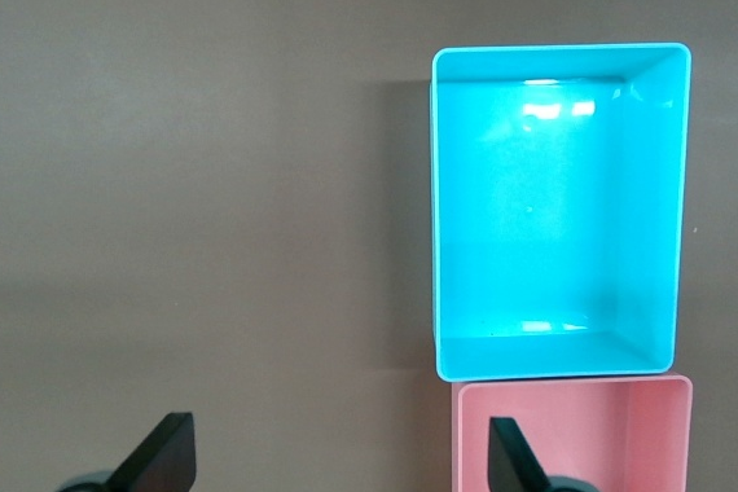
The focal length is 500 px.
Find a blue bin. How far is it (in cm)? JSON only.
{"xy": [561, 140], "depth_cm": 56.7}
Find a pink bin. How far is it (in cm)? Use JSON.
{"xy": [613, 431], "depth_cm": 61.3}
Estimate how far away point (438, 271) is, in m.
0.487
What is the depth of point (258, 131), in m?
0.561
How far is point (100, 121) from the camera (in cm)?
55.6
